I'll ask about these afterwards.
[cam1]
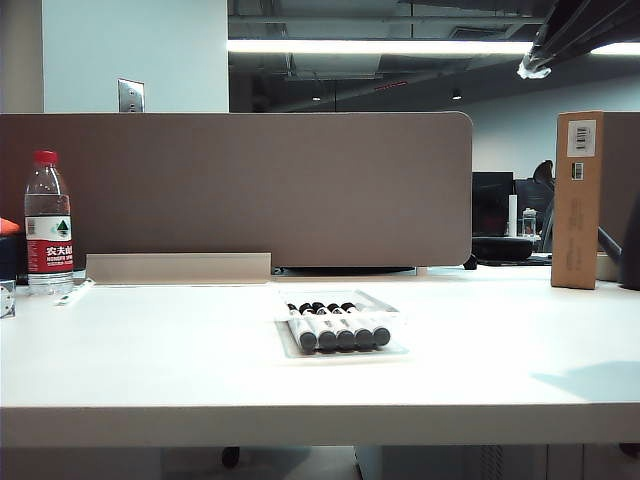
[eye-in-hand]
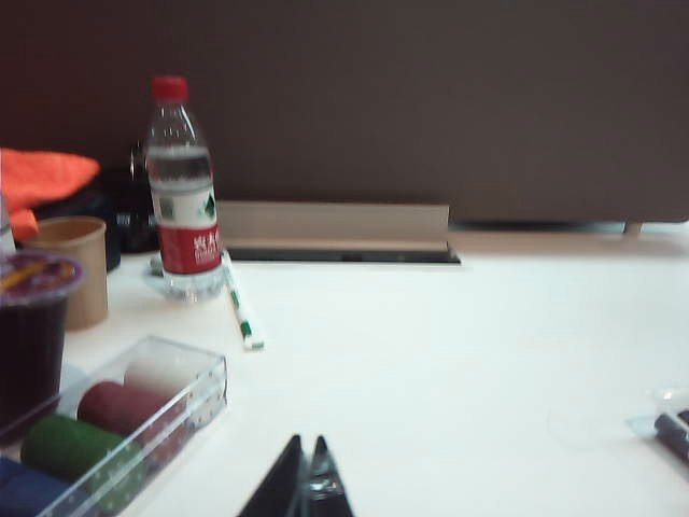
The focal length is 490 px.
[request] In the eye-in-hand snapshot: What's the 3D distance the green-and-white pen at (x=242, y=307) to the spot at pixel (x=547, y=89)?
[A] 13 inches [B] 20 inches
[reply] [B]
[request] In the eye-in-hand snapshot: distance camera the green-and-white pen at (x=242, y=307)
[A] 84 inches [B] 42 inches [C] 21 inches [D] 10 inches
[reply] [C]
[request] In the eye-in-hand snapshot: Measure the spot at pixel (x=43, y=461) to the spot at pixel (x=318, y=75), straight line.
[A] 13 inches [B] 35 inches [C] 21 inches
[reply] [C]
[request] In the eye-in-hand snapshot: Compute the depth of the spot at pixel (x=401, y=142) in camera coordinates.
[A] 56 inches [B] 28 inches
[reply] [B]
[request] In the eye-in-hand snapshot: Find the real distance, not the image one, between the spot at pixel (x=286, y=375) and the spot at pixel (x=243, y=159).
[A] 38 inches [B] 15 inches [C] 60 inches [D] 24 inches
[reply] [B]
